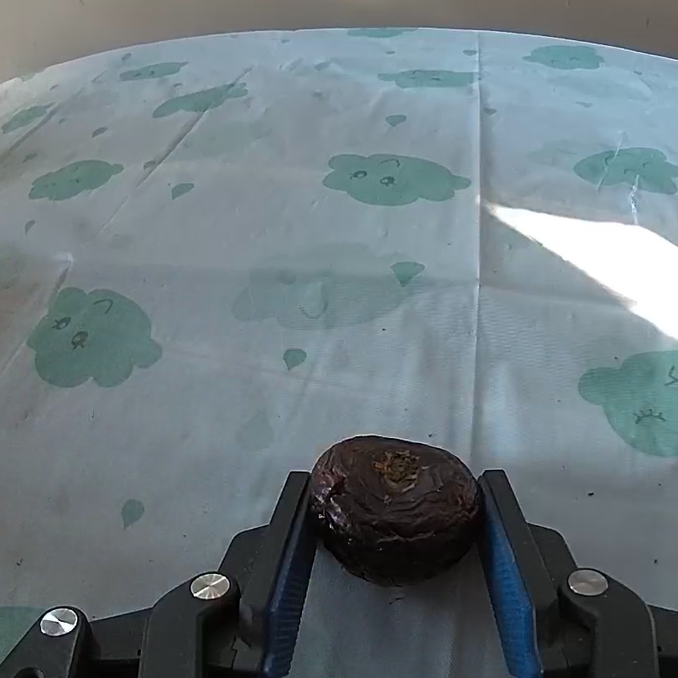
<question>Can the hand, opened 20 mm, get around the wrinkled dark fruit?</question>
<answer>no</answer>
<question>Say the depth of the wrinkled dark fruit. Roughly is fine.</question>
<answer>approximately 101 mm</answer>
